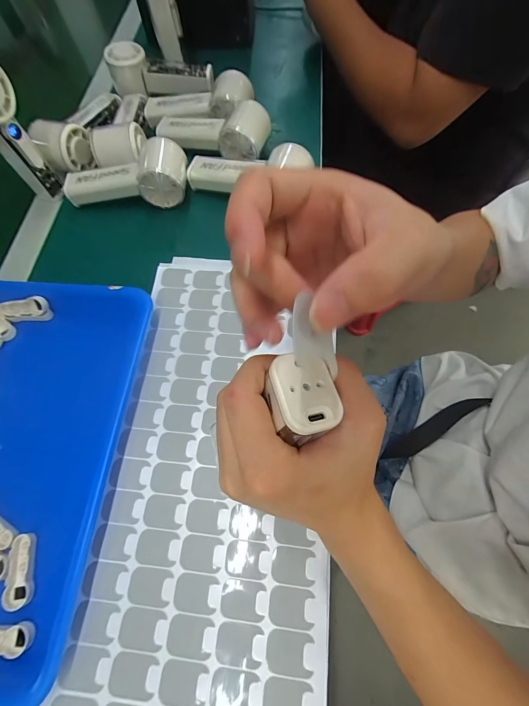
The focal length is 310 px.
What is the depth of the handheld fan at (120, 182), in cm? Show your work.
Edge pixels: (65, 179), (187, 182)
Actual span: about 15.7 cm
Span in the image = sqrt((187 - 65)^2 + (182 - 179)^2) = 122 px
Distance from the camera = focal length * actual span / span in the image = 310 * 15.7 / 122 = 39.9 cm
